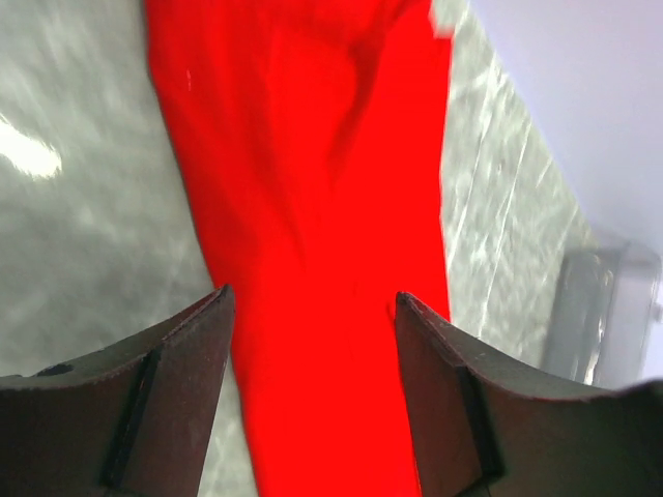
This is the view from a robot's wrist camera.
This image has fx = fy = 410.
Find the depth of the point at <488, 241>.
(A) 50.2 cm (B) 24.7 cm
(A)
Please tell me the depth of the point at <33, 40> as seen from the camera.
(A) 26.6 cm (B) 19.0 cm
(B)
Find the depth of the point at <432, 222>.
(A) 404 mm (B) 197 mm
(A)
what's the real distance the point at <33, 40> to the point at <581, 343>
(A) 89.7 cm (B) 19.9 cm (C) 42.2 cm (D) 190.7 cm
(A)
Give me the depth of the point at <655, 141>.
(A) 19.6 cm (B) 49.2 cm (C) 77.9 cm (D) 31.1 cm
(B)
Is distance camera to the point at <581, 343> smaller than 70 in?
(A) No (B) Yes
(B)
